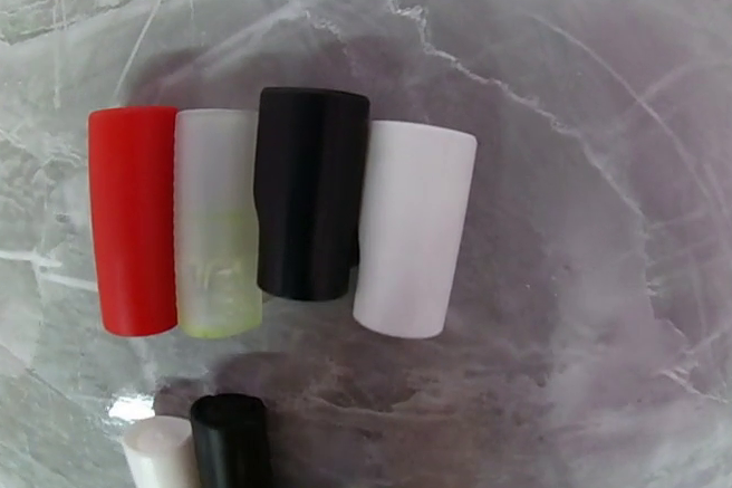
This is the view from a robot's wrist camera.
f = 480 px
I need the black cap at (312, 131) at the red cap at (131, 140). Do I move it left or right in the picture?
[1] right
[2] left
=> [2] left
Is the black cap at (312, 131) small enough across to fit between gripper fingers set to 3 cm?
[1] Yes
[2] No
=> [1] Yes
